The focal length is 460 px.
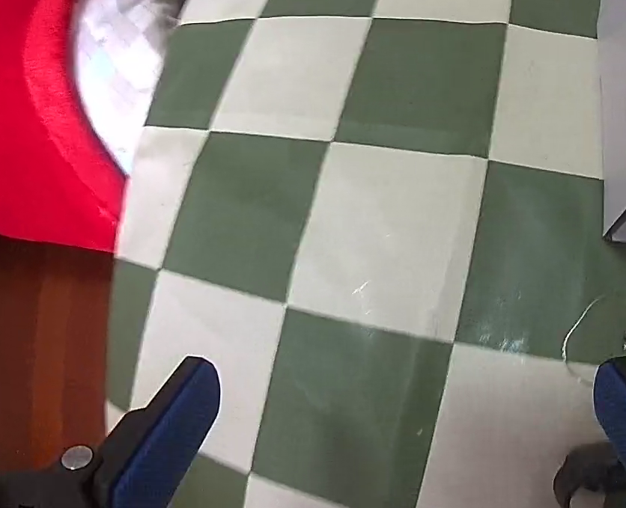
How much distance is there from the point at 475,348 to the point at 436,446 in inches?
1.63

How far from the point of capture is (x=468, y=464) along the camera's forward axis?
15.5cm

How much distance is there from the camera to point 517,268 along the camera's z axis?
0.542ft

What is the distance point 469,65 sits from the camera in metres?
0.193

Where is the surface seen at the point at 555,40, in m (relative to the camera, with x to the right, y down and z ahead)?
(0.113, -0.104, 0.181)

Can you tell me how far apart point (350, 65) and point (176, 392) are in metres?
0.179

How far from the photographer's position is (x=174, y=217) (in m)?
0.230

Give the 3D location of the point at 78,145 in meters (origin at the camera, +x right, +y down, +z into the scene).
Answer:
(-0.185, -0.079, 0.317)

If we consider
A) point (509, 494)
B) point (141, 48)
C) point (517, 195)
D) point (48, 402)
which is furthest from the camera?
point (48, 402)

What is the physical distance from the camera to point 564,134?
17.0 centimetres

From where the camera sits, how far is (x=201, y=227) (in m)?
0.222

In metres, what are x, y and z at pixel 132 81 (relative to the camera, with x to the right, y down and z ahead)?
(-0.130, -0.115, 0.288)

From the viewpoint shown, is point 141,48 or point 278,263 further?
point 141,48

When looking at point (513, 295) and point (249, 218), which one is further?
point (249, 218)

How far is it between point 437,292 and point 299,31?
161mm

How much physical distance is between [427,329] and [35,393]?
957 millimetres

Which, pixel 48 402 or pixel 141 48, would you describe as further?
pixel 48 402

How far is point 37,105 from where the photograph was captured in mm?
294

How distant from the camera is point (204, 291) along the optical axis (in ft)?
0.699

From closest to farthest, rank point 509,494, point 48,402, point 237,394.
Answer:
point 509,494 < point 237,394 < point 48,402

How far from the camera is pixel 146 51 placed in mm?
284

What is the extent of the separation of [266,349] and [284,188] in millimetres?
72

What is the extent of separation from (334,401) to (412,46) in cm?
16.9
